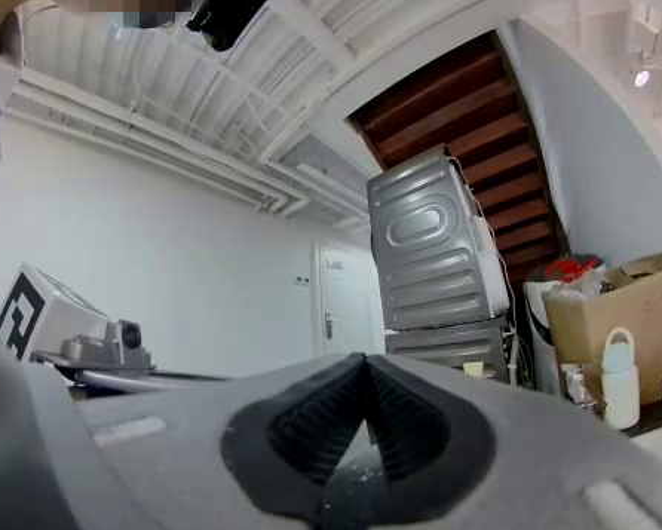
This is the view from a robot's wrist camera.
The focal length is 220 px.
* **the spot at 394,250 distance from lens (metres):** 1.04
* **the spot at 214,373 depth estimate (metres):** 1.75
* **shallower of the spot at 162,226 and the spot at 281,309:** spot at 162,226
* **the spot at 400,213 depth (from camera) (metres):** 1.04
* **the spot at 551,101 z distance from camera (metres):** 0.81
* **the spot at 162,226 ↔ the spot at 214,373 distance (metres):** 1.31
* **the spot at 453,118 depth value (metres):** 1.30
